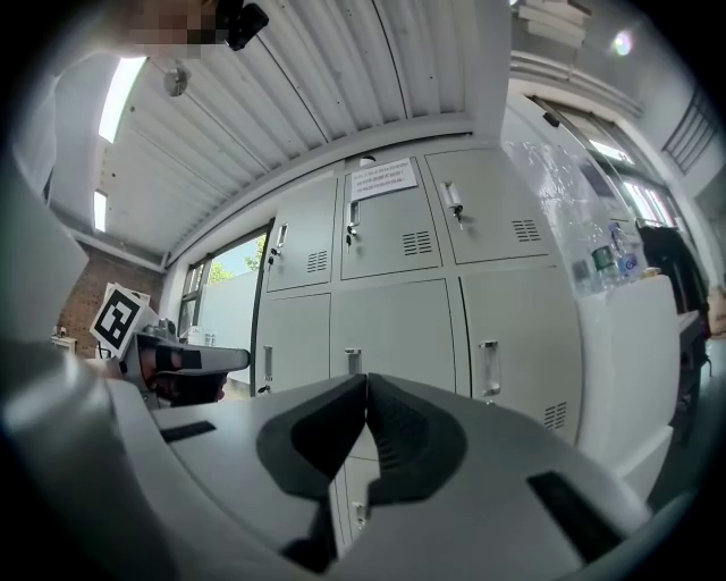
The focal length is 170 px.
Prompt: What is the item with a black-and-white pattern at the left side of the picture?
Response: It is a square marker panel bearing a printed black-and-white fiducial pattern.

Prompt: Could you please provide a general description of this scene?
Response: The photo is a fisheye view of an indoor room, taken from just behind a gripper with dark jaws. A bank of pale metal storage compartments stands ahead, beneath a ribbed white ceiling with bright lights. A window is visible to the left, and bottles rest on a white surface to the right.

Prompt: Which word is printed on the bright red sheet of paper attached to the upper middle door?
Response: The sheet of paper attached to that door is white rather than red.

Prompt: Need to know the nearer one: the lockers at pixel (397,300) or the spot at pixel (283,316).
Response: the lockers at pixel (397,300)

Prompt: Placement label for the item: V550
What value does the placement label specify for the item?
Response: The placement label specifies V550.

